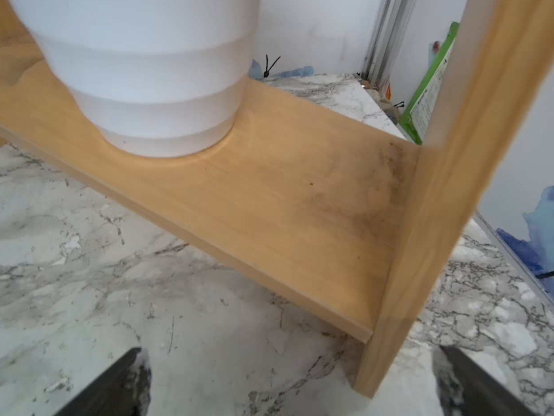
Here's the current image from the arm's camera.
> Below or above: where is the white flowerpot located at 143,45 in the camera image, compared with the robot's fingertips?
Above
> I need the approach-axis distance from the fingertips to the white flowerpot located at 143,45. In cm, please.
Approx. 7.2 cm
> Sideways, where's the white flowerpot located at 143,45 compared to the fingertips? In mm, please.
Left 59 mm
